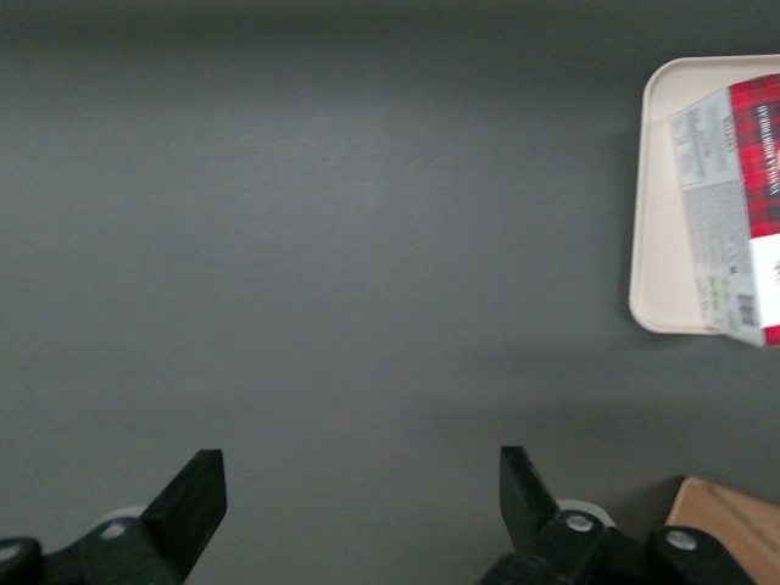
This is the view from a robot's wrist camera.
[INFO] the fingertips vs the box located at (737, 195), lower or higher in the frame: lower
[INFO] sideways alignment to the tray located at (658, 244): right by 283 mm
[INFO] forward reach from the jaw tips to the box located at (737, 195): 240 mm
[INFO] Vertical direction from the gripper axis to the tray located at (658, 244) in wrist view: up
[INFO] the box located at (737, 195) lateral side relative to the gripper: right
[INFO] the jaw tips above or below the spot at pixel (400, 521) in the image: above
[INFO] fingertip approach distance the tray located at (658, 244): 324 mm
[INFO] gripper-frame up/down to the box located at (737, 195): up by 99 mm
